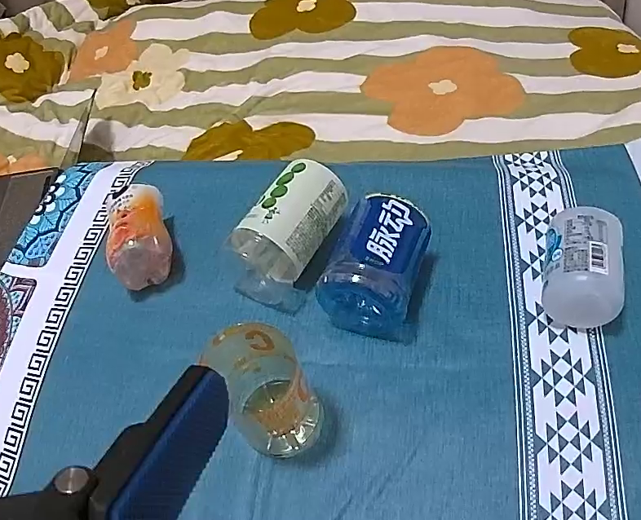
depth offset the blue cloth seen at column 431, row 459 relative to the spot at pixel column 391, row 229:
-1.9 in
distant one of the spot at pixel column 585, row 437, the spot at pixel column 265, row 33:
The spot at pixel column 265, row 33
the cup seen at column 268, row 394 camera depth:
11.0 in
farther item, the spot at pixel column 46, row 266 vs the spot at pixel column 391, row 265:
The spot at pixel column 46, row 266
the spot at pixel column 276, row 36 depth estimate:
41.5 in
